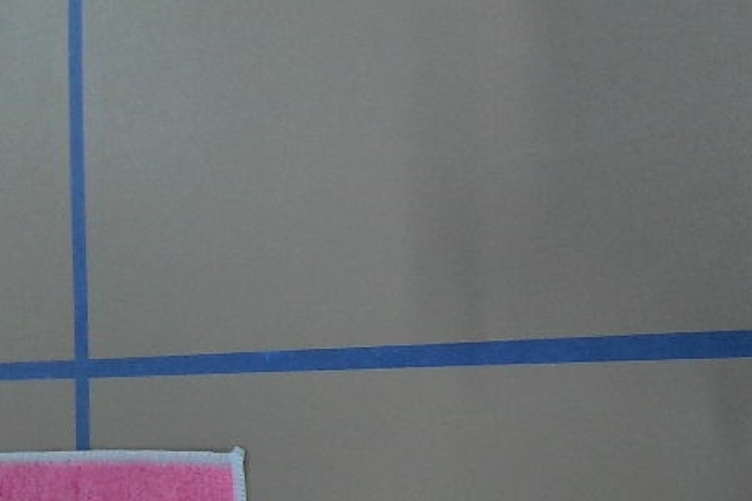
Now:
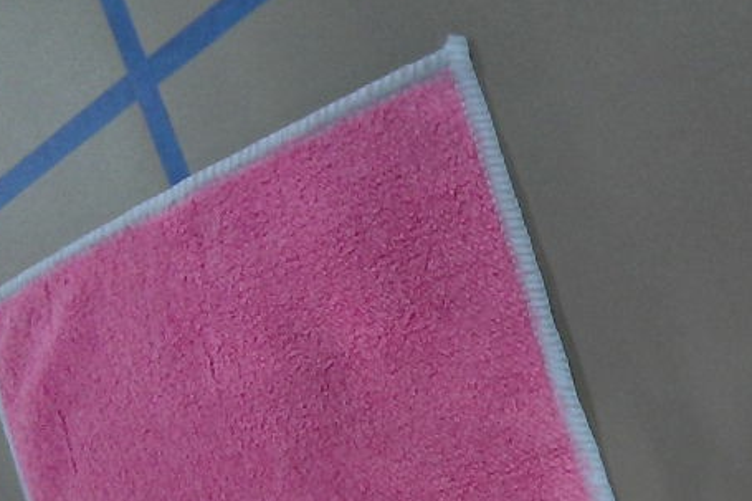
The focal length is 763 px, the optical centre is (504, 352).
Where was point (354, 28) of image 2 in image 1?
[189, 418]
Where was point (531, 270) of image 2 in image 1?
out of view
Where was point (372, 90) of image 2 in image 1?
[190, 456]
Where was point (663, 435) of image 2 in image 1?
out of view
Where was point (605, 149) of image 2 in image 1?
out of view
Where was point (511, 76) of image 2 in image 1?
[259, 486]
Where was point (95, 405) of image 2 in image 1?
out of view
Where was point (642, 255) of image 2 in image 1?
out of view
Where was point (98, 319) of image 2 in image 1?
out of view
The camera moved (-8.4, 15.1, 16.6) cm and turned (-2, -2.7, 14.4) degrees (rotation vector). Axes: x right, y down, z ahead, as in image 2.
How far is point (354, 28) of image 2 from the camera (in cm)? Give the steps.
Same point in image 1: (189, 418)
Lens distortion: small
Corrected for the turn = (189, 418) rotated by (2, 2.7, -14.4) degrees = (253, 461)
Disparity in y = 461 − 28 = 433 px
Pixels from centre = 461 − 352 = 109 px
Depth = (focal length × move down − pixels from centre × move ahead) ÷ disparity = (763 × 15.1 − 109 × 16.6) ÷ 433 = (11521.3 − 1809.4) ÷ 433 = 9711.9 ÷ 433 = 22.4 cm
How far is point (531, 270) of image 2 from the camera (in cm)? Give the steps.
Same point in image 1: out of view, so can't triangulate
Depth by eye ≈ 21.1 cm
